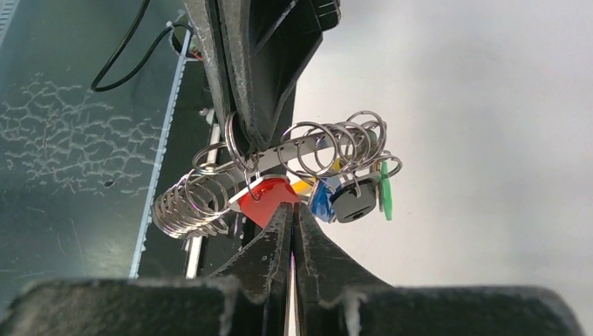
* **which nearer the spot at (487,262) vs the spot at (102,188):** The spot at (487,262)
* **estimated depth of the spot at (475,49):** 16.9 in
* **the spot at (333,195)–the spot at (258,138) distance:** 1.5 in
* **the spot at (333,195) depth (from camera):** 5.8 in
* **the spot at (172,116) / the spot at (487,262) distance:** 15.6 in
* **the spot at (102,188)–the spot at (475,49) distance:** 18.9 in
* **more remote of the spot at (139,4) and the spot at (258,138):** The spot at (139,4)
